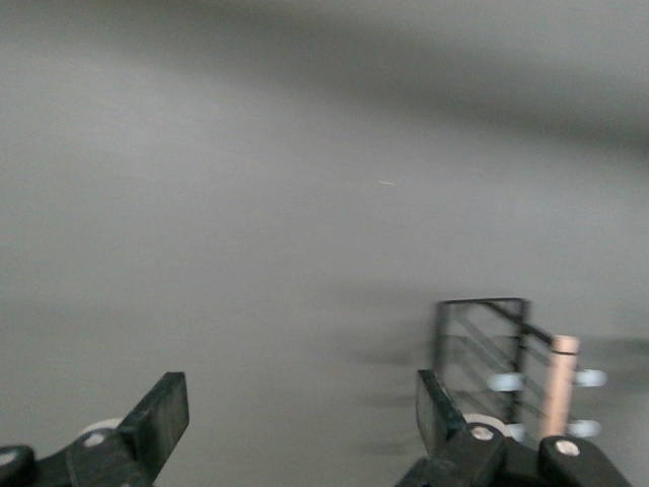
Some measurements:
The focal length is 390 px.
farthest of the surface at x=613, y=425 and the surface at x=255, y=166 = surface at x=613, y=425
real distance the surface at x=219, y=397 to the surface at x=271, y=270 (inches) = 7.7
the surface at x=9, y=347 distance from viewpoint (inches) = 20.0
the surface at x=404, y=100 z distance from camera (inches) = 20.6
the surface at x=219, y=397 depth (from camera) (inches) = 21.7
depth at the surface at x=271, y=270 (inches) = 21.1
